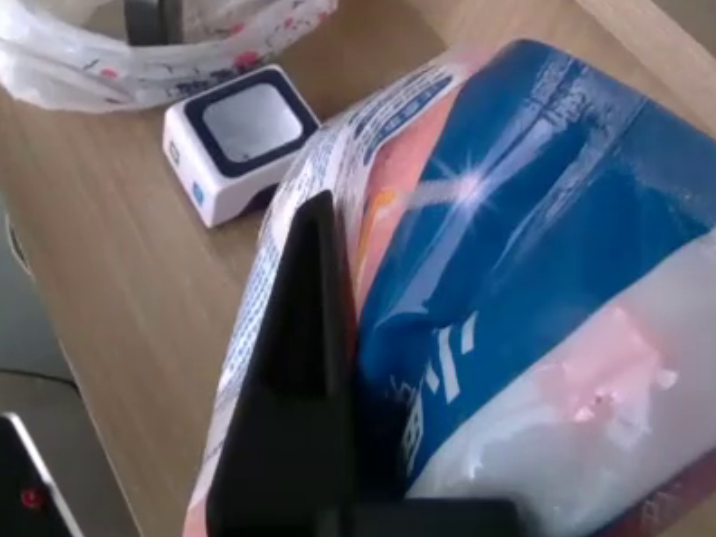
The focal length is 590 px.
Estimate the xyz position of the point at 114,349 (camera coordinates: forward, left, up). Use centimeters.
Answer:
(42.8, 18.2, -6.1)

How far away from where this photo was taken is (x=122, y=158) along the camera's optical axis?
49.8 centimetres

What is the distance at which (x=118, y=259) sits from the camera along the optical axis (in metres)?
0.458

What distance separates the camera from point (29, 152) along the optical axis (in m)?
0.475

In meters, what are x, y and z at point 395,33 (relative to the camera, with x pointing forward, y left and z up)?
(0.660, -0.040, 0.264)

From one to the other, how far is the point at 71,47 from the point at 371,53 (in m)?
0.317

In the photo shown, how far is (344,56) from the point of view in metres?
0.634

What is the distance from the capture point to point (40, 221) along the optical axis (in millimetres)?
451

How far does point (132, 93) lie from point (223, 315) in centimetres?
22.1

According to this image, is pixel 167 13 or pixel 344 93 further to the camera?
pixel 344 93

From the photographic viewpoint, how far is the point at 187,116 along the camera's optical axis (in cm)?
46.6

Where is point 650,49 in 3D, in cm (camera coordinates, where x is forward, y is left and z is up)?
(33.8, -16.1, 12.2)

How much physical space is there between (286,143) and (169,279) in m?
0.146

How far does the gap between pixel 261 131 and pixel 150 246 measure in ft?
0.430

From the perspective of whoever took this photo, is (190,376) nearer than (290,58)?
Yes

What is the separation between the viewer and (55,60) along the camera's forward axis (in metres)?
0.477

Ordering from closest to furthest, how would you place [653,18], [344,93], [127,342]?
[653,18] < [127,342] < [344,93]

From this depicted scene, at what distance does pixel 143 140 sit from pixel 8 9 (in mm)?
145

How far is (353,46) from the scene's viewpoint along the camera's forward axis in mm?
648

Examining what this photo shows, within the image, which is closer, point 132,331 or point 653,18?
point 653,18

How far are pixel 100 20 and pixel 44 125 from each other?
0.136 m

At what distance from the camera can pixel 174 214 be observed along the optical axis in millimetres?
490

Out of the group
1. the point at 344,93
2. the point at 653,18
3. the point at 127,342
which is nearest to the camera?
the point at 653,18
